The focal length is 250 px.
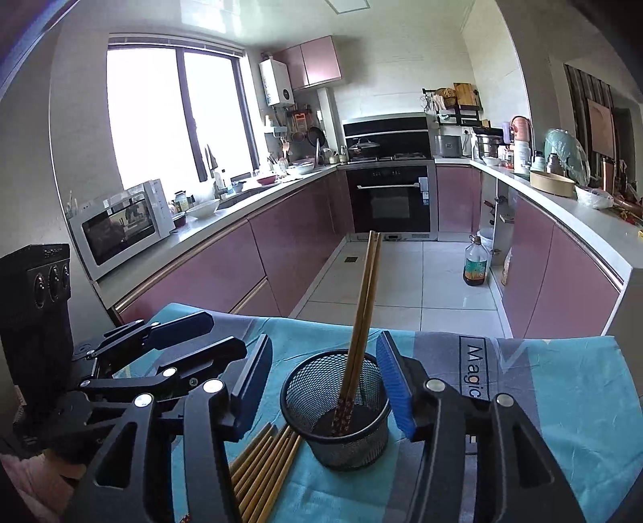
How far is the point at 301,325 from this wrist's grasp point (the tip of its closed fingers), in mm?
253

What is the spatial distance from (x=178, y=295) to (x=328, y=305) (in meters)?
1.063

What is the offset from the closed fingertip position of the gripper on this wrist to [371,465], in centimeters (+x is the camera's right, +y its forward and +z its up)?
(4.6, 5.6, -14.3)

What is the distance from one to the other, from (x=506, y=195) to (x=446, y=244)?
97.0cm

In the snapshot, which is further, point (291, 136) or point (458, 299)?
point (291, 136)

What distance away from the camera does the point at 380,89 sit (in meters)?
1.970

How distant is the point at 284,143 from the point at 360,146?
0.735 metres

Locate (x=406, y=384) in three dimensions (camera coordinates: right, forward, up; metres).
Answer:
(0.030, 0.080, -0.038)

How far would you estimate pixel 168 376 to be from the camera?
0.276 ft

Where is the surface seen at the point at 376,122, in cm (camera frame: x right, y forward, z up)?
(54.5, 211.1, 158.2)

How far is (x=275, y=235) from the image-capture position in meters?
1.313

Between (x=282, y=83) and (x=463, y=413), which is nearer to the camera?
(x=463, y=413)

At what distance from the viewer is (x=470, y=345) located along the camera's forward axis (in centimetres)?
27.1

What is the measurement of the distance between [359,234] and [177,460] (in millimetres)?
2371

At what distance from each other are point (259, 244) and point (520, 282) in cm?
128.7

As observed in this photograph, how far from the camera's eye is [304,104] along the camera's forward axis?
7.518 feet

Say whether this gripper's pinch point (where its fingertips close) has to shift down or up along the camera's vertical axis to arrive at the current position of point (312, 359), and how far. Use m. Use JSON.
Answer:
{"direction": "down", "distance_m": 0.033}

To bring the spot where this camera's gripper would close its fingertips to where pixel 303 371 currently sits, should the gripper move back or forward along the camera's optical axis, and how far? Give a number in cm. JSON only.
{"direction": "forward", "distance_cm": 7.2}

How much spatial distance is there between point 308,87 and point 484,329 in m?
2.669

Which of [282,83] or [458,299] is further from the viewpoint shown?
[282,83]

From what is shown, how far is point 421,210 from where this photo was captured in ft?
6.734

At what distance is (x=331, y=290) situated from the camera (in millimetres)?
1796

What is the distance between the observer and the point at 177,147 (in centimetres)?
131.4

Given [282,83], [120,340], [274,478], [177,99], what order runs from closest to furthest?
[120,340], [274,478], [177,99], [282,83]

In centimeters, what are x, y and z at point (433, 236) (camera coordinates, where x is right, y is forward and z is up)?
(104.0, 213.6, 39.3)

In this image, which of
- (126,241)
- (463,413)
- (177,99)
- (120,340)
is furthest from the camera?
(177,99)

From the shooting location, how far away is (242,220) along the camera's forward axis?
41.25 inches
